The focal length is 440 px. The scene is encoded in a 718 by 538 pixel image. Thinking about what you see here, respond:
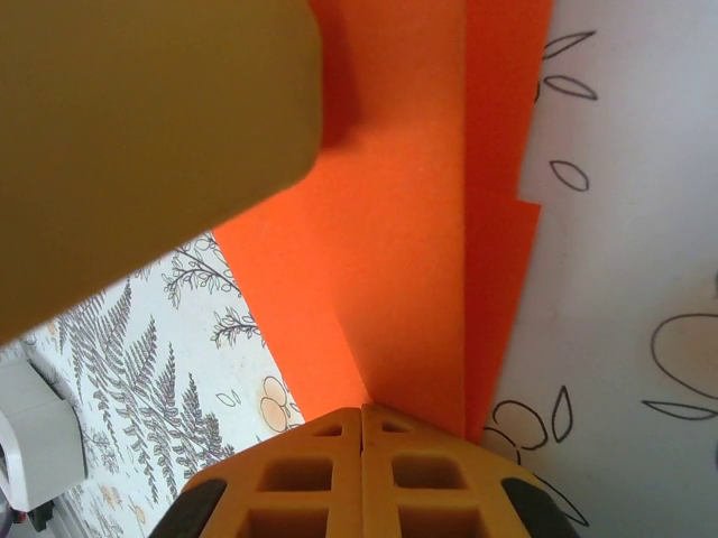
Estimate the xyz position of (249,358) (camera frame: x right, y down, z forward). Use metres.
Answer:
(-0.030, 0.024, 0.118)

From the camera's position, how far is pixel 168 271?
13.6cm

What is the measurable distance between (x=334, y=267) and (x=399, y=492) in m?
0.04

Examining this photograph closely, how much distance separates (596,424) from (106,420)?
0.21 meters

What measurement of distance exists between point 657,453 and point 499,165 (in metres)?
0.05

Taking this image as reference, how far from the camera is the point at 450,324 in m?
0.07

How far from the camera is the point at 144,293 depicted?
150 millimetres

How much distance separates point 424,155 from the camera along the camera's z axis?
70 millimetres

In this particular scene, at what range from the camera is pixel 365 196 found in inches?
3.13

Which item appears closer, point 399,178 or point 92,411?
point 399,178

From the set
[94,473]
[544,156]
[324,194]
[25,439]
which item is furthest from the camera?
[94,473]

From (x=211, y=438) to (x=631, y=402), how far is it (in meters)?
0.12

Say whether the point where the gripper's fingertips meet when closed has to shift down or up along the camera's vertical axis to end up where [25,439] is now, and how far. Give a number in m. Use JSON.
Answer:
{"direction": "down", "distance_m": 0.051}

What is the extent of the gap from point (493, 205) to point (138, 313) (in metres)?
0.14

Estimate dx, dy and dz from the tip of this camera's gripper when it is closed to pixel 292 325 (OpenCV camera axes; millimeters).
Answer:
(-16, -21, 9)

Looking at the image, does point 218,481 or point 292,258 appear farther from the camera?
point 292,258

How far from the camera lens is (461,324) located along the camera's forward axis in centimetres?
7.3

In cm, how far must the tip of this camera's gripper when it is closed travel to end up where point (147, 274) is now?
9.3

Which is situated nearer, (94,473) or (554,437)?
(554,437)

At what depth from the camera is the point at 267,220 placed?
0.10 meters

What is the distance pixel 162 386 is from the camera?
158mm

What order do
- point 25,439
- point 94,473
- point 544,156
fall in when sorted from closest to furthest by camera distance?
point 544,156 → point 25,439 → point 94,473

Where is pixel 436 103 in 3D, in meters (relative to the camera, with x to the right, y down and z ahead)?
(0.012, -0.025, 0.067)

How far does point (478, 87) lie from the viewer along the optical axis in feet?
0.21

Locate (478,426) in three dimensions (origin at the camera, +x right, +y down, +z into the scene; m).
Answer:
(0.021, 0.028, 0.077)

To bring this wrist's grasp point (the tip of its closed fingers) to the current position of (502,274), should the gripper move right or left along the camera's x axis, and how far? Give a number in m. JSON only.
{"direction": "right", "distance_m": 0.021}
